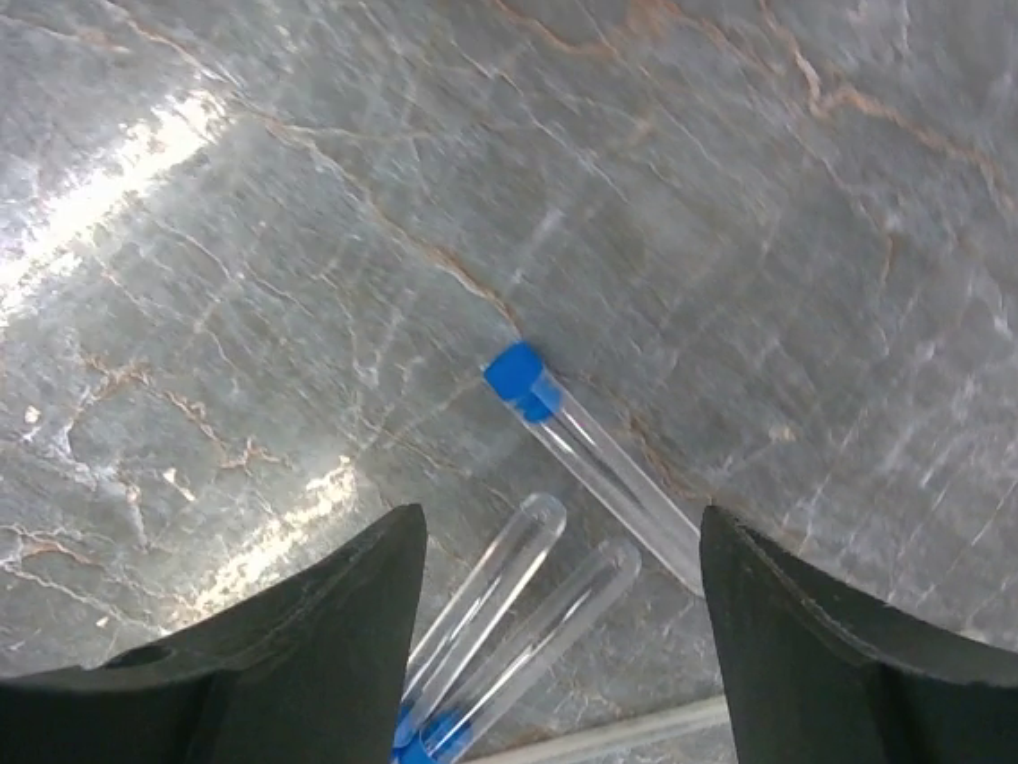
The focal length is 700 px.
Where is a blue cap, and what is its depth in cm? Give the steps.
Location: (515, 373)
Endpoints: (499, 355), (555, 411)
Size in pixels = √((555 − 499)² + (411 − 355)²) = 79 px
True size ≈ 1.8 cm
Distance from the camera = focal length × true size ÷ size in pixels = 700 × 1.8 ÷ 79 = 15.9 cm
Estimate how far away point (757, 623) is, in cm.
10.6
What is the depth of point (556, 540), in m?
0.181
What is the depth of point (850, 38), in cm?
16.0
